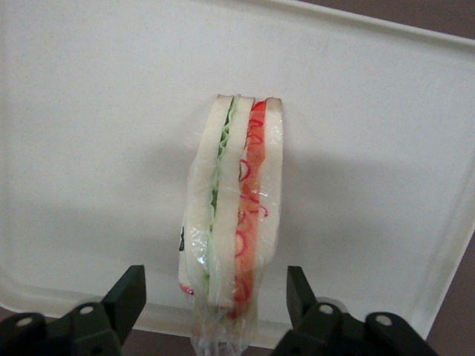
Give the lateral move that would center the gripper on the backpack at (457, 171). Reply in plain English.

This photo doesn't show any backpack.

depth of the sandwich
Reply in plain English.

Roughly 15.2 centimetres from the viewpoint.

